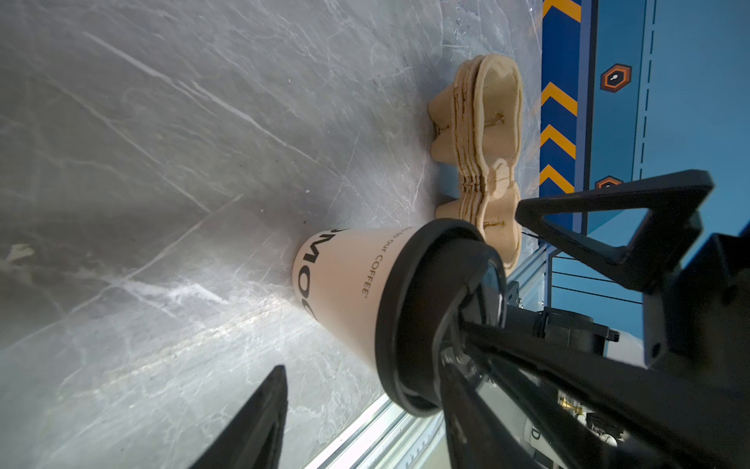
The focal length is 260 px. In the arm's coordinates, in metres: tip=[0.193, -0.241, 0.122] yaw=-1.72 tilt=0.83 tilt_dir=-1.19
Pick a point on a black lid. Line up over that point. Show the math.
Black lid: at (446, 277)
Spot straight below the gripper: (253, 302)
Gap right in the image ≈ 0.034 m
Gap up in the image ≈ 0.031 m
Image right, in the arm's axes = (cos(yaw), sin(yaw)) = (cos(-1.72), sin(-1.72)) = (-0.149, -0.989)
Image up, in the arm's axes = (-sin(yaw), cos(yaw)) = (0.989, -0.149)
Move = gap right × image right + gap up × image up = 0.034 × (-0.149, -0.989) + 0.031 × (0.989, -0.149) = (0.026, -0.038) m
New position = tip + move = (0.193, -0.241) + (0.026, -0.038) = (0.219, -0.279) m
Distance to move = √(0.026² + (-0.038)²) = 0.046 m
Lined up already (within 0.02 m)? 0.046 ≥ 0.02, so no
